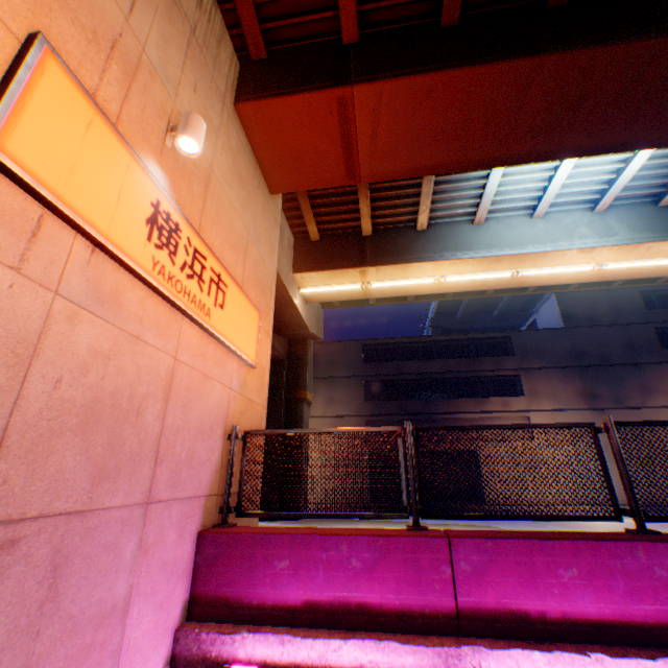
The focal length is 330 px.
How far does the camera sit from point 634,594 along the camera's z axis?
3281mm

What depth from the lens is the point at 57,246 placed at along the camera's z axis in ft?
8.16

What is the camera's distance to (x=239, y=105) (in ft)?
19.7

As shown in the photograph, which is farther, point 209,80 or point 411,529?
point 209,80

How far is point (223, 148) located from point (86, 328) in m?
4.09

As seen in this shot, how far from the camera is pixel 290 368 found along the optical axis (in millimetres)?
14750

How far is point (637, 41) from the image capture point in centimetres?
514

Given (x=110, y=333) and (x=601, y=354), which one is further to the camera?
(x=601, y=354)

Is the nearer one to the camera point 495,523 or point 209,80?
point 209,80

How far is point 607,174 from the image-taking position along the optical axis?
366 inches

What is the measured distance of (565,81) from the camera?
5645 mm

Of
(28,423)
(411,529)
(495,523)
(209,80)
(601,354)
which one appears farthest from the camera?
(601,354)

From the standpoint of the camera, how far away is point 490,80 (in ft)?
18.5

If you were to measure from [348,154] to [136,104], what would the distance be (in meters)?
4.40

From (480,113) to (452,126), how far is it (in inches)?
19.8

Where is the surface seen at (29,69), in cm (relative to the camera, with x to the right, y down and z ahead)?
(-206, -179, 226)

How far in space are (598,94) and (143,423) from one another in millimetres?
8616

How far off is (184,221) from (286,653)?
4.77 metres

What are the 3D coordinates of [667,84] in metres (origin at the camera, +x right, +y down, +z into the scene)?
(5.67, -4.25, 5.68)

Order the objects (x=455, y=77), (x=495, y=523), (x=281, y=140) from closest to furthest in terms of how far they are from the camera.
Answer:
(x=455, y=77) → (x=281, y=140) → (x=495, y=523)

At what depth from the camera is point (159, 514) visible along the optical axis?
3404 mm

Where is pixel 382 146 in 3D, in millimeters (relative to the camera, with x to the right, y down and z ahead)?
(980, -3784, 6746)

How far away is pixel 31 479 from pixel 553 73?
8.40 m
